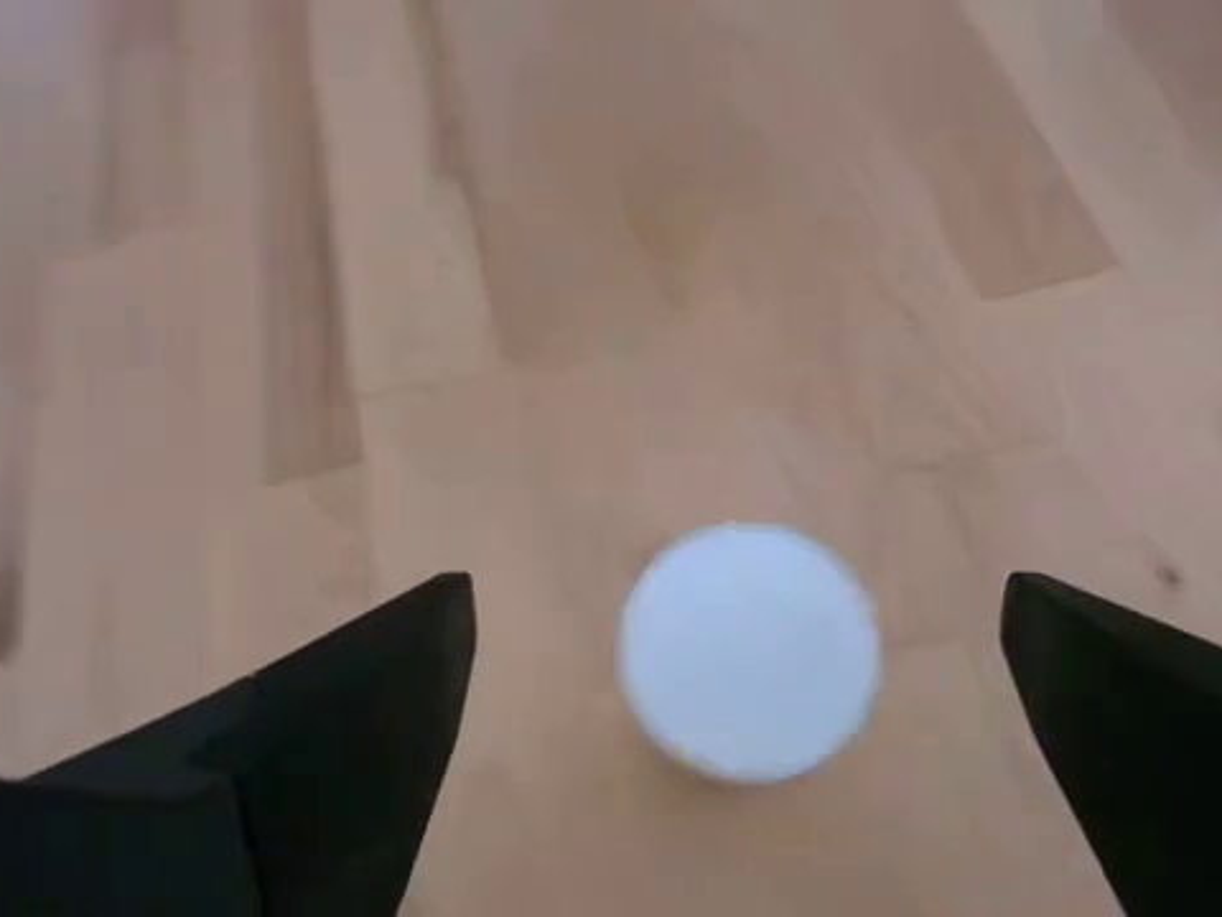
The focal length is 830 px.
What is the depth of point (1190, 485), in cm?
22.1
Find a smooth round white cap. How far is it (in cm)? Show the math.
Position in the image: (747, 625)
Endpoints: (619, 652), (879, 652)
Span in the image = 879 - 619 = 260 px
Actual span ≈ 4.4 cm
Depth = focal length × actual span / span in the image = 830 × 4.4 / 260 = 14.0 cm
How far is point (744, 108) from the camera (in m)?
0.281
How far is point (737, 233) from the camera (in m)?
0.259
